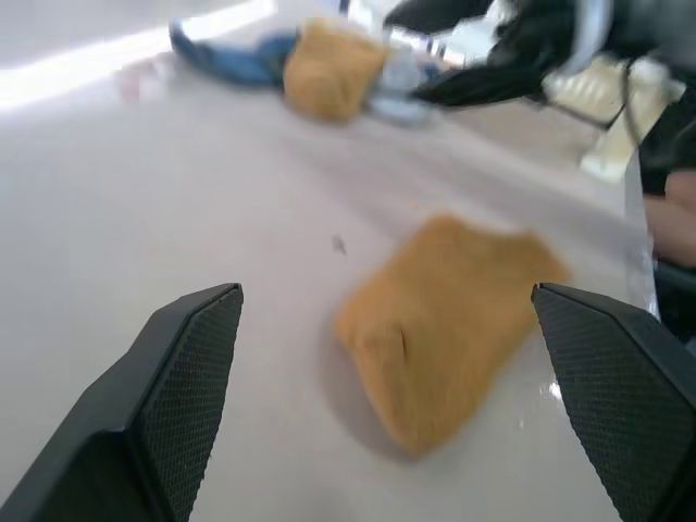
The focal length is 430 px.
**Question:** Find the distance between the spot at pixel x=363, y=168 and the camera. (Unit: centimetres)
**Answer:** about 29.3 centimetres

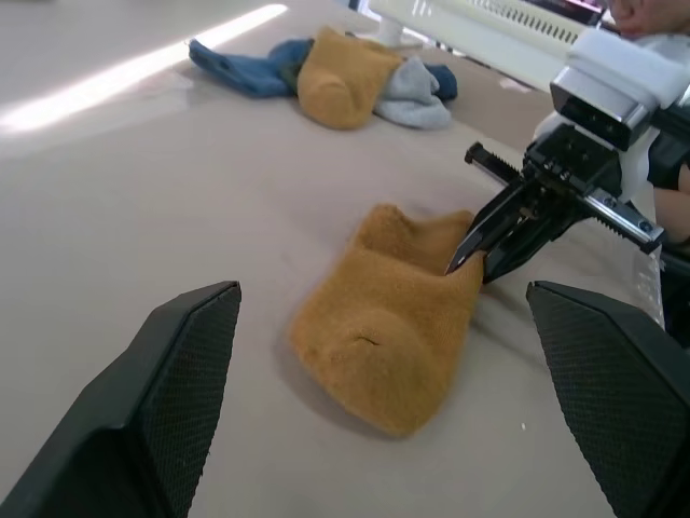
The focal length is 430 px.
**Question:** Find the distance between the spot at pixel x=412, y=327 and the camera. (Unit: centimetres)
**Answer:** about 19.3 centimetres

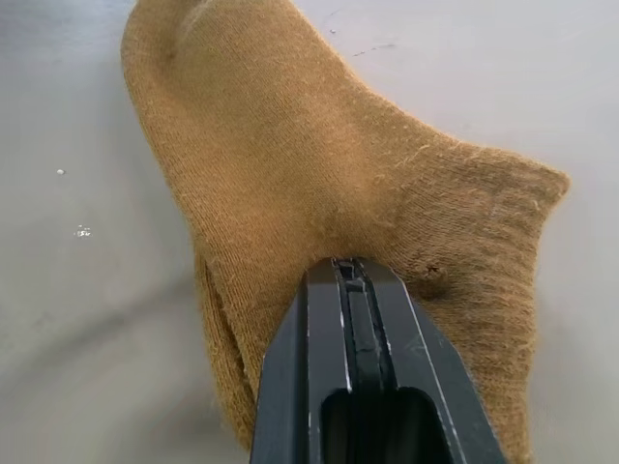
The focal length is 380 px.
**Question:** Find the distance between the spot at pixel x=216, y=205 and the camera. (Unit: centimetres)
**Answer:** about 10.0 centimetres

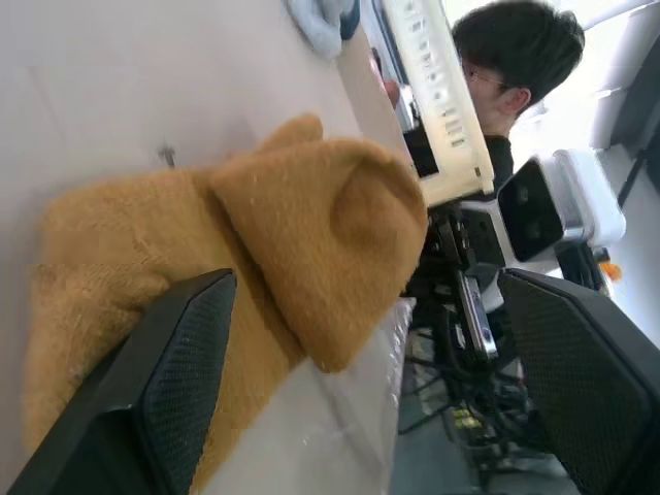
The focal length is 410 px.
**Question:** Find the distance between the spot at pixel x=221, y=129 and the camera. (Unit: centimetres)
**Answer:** about 15.5 centimetres

